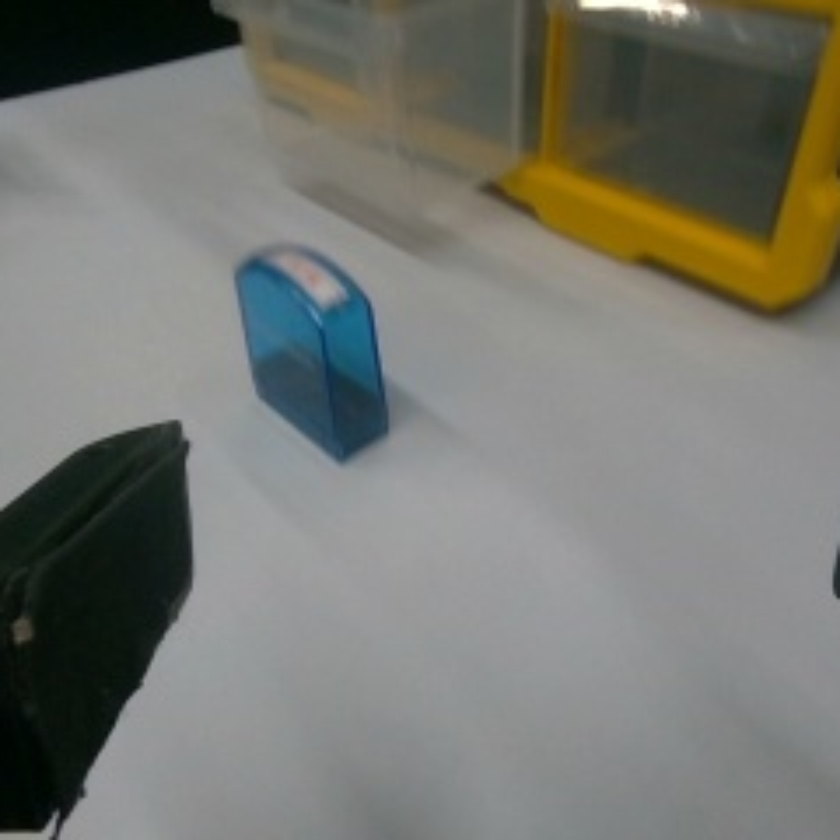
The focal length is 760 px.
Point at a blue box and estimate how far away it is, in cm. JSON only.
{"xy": [306, 306], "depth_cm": 21.8}
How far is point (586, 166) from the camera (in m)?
0.343
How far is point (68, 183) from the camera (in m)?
0.418
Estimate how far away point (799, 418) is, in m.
0.259
